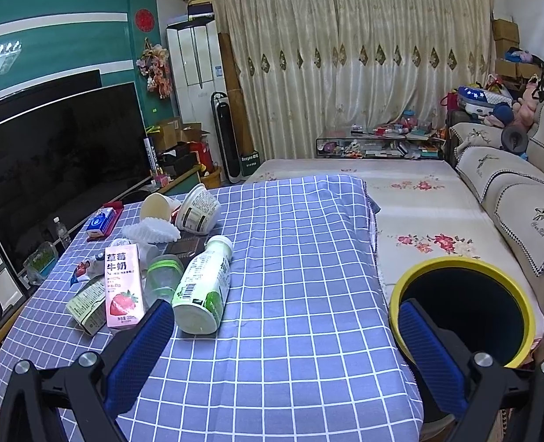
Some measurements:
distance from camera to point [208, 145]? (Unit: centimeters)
252.3 centimeters

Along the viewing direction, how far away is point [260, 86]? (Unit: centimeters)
272.0 centimeters

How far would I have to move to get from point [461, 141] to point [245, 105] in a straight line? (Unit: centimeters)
225.5 centimeters

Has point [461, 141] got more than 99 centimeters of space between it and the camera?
yes

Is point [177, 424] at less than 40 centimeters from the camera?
yes

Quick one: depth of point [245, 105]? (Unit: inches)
113.4 inches

